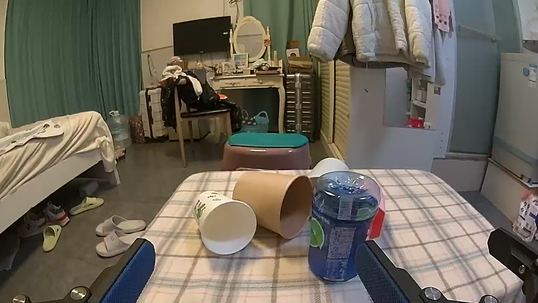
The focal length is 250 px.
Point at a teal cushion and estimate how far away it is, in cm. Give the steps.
Position in the image: (267, 140)
Opposite edges: (228, 139), (308, 141)
Apparent size = √((308 − 228)² + (141 − 139)²) = 80 px
True size ≈ 31.1 cm
Depth = focal length × true size / apparent size = 250 × 31.1 / 80 = 97.2 cm
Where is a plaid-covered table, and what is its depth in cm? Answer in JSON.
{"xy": [264, 298], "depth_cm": 23.3}
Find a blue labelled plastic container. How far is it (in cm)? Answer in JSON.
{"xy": [343, 226], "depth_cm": 21.3}
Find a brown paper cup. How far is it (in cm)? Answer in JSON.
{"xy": [276, 206], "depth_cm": 29.1}
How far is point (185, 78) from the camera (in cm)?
172.2
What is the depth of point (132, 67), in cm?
287.1
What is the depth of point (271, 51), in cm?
252.3
